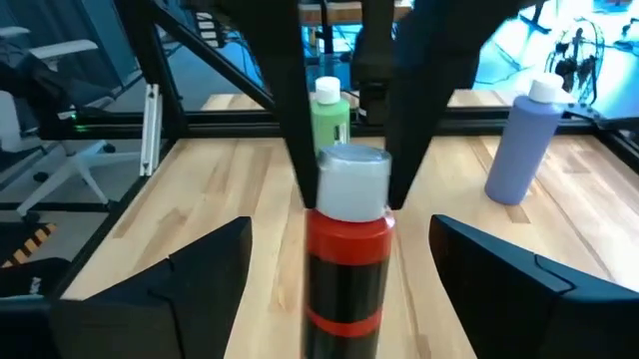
For a robot that picked up the purple bottle at (525, 140), which way would it carry it to reach the red bottle at (347, 264), left or right in the frame? -> Left
Toward the red bottle at (347, 264), does the purple bottle at (525, 140) need to move up or down in the image? -> Down
Taking the purple bottle at (525, 140) as the reference, is the red bottle at (347, 264) farther or closer from the camera's point of view? -> Closer
